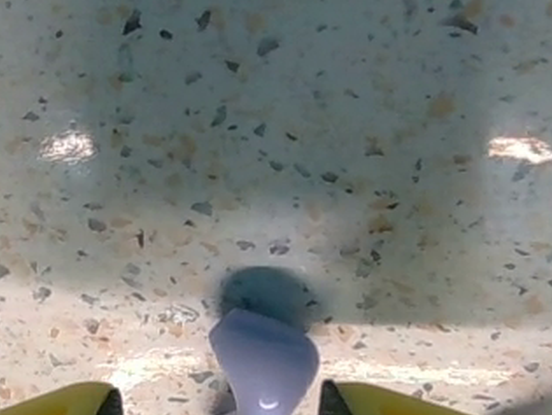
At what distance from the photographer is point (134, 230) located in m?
0.100

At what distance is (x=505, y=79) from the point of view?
84 mm

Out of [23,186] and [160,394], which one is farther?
[160,394]

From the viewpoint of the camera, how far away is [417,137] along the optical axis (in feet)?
0.293

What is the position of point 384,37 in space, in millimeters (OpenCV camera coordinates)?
(13, -20, 82)

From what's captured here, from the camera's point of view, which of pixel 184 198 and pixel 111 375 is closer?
pixel 184 198

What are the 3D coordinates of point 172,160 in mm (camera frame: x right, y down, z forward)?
(-14, -7, 93)

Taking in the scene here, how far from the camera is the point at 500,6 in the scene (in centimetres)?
8.0

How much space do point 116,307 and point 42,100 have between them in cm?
3.6

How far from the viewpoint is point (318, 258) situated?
10.1 centimetres

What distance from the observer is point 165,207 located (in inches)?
3.83

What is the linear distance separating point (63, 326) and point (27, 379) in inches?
0.62

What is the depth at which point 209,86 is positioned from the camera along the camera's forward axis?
0.087 meters

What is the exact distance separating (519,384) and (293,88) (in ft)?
0.198

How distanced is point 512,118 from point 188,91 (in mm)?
41

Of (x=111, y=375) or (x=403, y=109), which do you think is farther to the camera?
(x=111, y=375)

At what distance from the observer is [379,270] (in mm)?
101

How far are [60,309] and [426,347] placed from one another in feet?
0.189

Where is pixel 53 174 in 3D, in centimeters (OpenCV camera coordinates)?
(-3.2, -0.5, 9.5)

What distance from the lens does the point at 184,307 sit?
10.7 centimetres
